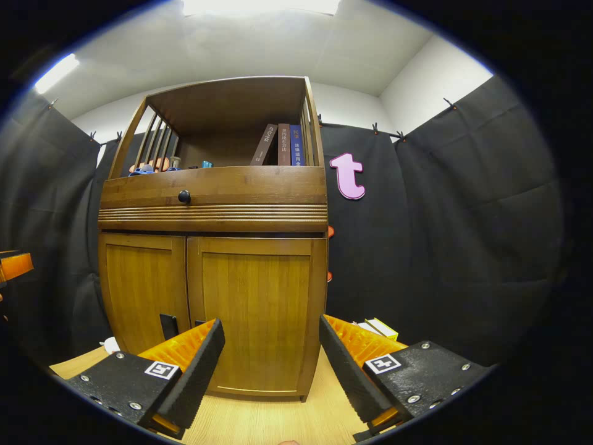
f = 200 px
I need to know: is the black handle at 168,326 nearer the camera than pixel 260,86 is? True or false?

True

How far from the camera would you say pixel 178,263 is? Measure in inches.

Looking through the camera, pixel 178,263 is about 13.2 in away.

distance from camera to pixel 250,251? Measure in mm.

Pixel 250,251 sits 350 mm from the camera.

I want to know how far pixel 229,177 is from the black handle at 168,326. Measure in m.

As the crow flies, pixel 229,177 to the black handle at 168,326 is 0.375 m.

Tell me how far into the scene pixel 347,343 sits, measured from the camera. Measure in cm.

The estimated depth of pixel 347,343 from the camera is 10.2 cm.

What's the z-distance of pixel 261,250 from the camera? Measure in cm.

Looking through the camera, pixel 261,250 is about 35.2 cm away.

